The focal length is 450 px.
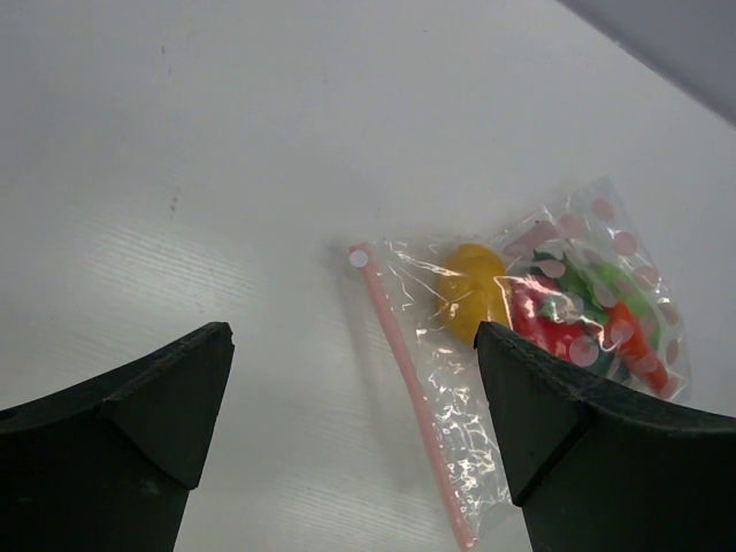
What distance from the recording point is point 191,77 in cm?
37.7

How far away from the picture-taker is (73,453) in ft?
0.236

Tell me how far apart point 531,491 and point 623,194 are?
52.5 cm

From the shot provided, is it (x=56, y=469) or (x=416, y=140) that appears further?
(x=416, y=140)

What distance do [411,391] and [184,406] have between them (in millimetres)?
316

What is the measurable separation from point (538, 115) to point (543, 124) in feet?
0.038

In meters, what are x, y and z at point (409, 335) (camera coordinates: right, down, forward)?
(0.036, 0.049, 0.416)

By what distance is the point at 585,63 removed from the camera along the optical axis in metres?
0.535

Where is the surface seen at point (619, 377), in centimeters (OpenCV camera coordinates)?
(22.9, 8.8, 41.2)

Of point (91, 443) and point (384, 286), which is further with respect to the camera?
point (384, 286)

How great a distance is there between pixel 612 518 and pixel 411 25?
48.8 centimetres

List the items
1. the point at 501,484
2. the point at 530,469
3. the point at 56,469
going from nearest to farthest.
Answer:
1. the point at 56,469
2. the point at 530,469
3. the point at 501,484

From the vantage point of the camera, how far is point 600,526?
0.250 ft

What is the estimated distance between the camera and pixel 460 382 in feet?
1.405

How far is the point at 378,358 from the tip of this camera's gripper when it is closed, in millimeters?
260

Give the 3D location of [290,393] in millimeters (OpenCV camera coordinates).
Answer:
(-67, 93, 375)

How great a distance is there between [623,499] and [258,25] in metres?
0.448

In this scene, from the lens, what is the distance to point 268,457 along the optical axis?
1.194ft

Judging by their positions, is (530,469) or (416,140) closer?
(530,469)

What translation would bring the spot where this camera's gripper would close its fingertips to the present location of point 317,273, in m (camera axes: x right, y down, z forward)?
(-0.041, -0.024, 0.245)

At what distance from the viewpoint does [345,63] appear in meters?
0.427

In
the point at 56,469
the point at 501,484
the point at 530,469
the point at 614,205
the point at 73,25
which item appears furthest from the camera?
the point at 614,205

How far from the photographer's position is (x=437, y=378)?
421 mm

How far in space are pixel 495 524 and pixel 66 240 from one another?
443 mm

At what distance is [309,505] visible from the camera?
0.370 metres

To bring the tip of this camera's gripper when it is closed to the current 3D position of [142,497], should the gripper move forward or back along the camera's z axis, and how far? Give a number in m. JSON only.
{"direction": "back", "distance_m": 0.056}

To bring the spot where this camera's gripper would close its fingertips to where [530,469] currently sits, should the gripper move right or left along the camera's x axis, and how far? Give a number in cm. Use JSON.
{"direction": "right", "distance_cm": 4.3}
